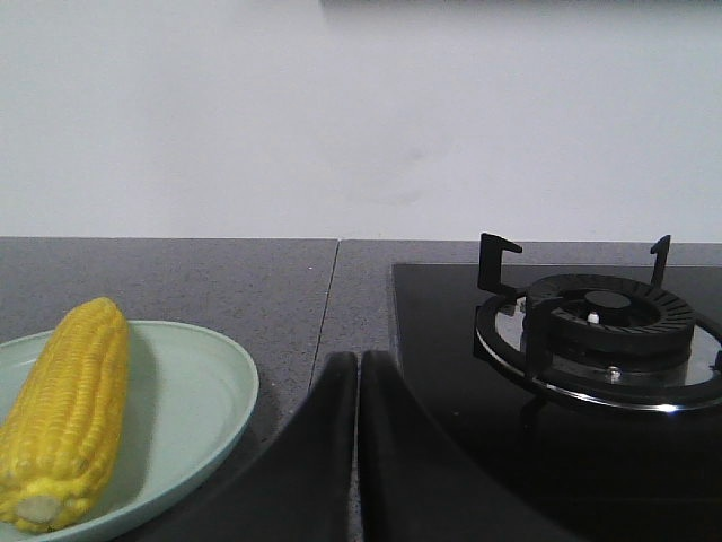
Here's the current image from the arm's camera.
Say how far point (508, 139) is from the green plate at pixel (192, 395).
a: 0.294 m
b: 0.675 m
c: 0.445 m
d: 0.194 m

c

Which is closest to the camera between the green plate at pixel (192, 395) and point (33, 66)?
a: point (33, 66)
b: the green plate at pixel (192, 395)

b

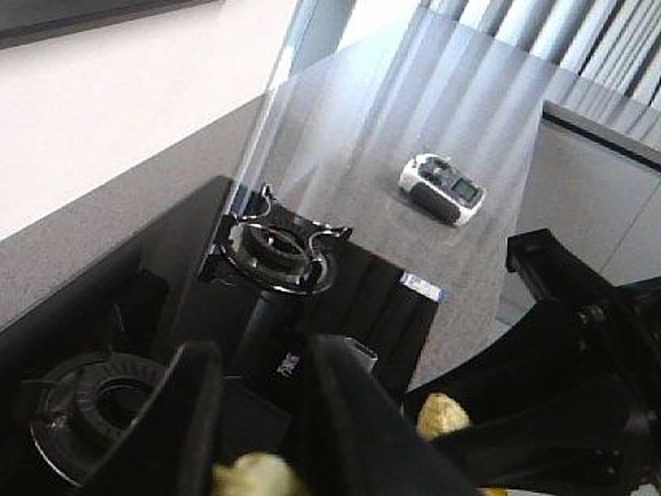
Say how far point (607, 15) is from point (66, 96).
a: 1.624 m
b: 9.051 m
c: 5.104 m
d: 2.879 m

d

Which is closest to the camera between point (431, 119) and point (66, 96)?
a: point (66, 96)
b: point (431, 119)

a

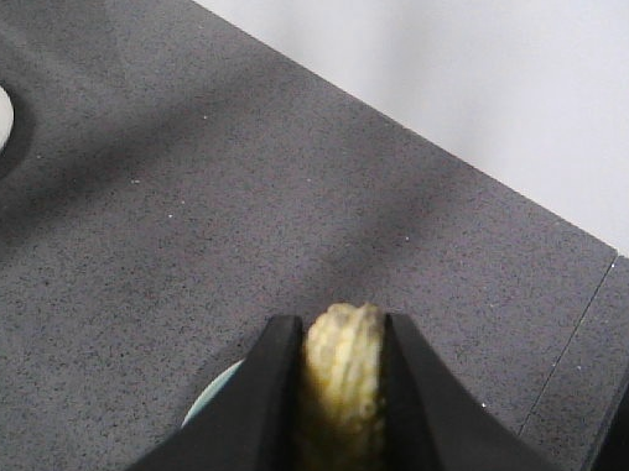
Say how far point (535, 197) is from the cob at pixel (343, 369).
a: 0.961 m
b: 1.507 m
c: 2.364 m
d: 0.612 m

d

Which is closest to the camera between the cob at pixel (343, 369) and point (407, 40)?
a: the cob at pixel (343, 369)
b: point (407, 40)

a

